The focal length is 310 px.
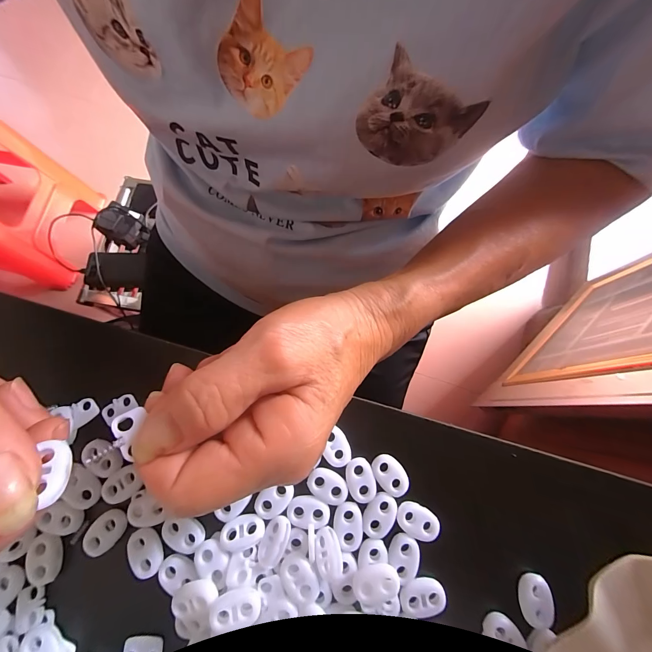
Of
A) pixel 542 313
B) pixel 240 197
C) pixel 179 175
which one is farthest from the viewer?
pixel 542 313

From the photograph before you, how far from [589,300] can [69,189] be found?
153.0 cm

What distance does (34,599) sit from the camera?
154 mm

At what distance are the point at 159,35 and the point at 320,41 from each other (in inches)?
2.96

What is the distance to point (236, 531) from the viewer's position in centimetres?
15.9

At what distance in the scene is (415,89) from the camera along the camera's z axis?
138 millimetres

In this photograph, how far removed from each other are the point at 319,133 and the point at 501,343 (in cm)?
105.4

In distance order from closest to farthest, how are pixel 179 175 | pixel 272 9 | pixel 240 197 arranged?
pixel 272 9 → pixel 240 197 → pixel 179 175

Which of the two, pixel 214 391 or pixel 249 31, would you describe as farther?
pixel 249 31

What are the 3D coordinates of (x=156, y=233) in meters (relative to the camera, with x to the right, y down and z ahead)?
(-0.210, -0.115, 0.382)

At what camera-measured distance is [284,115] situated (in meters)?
0.159

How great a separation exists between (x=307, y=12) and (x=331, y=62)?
0.074 feet

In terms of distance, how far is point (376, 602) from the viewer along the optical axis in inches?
5.83

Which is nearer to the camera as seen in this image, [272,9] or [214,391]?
[214,391]

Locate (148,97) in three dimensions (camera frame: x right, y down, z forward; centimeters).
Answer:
(-10.2, -13.2, 17.8)

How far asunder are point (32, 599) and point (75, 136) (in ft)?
5.349

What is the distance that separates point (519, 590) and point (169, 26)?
322mm

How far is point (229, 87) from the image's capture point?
162 mm

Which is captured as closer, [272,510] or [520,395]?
[272,510]

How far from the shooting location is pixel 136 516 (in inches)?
6.37

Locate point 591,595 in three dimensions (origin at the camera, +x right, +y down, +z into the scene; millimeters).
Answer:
(121, 123, 141)

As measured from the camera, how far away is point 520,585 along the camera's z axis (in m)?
0.161

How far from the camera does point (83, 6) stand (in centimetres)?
14.9
